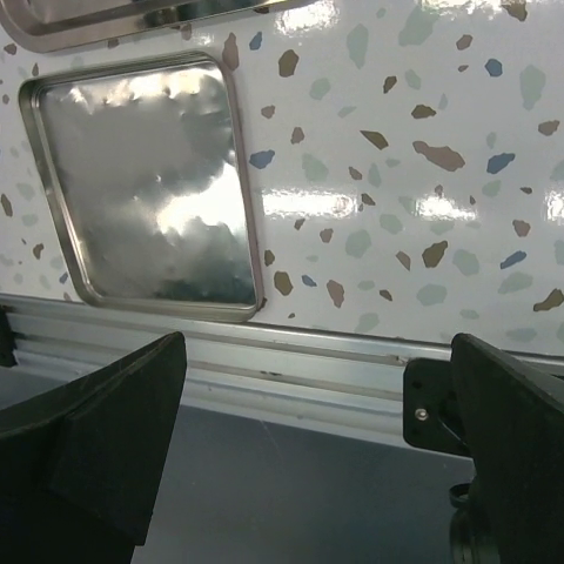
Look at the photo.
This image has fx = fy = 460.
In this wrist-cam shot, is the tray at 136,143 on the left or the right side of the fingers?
Left.
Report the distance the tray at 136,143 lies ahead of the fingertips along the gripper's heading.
About 8.5 inches.
